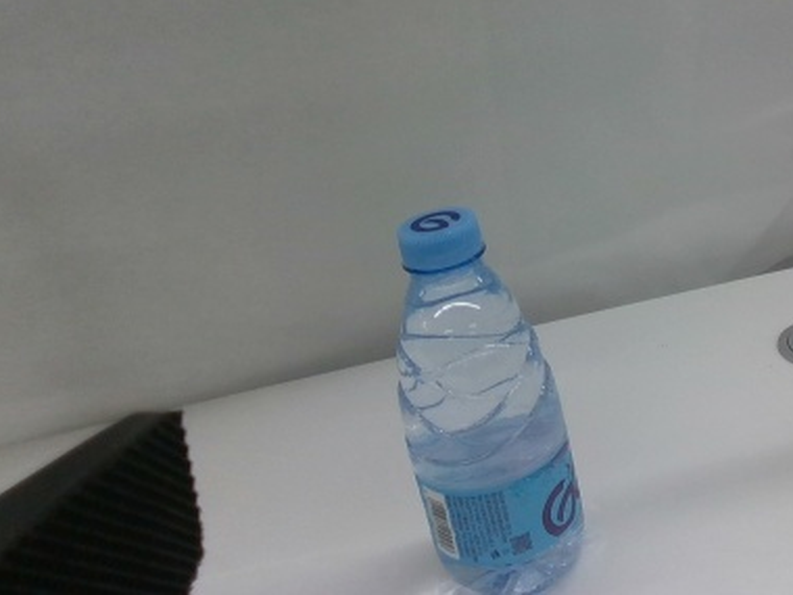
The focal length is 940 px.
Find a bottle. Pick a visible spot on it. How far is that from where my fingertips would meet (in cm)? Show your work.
Where the fingertips would meet: pixel (598, 479), depth ≈ 11.9 cm
Bottle: pixel (478, 397), depth ≈ 37.2 cm
Forward = object depth - fingertip depth = 37.2 - 11.9 = 25.3 cm
Right of the fingertips ≈ -3.2 cm
Down from the fingertips ≈ 3.6 cm
Distance = √(forward² + right² + down²) = √(25.3² + (-3.2)² + 3.6²) = 25.8 cm
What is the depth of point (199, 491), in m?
0.53
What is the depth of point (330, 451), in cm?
54.4
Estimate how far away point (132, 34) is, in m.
0.54
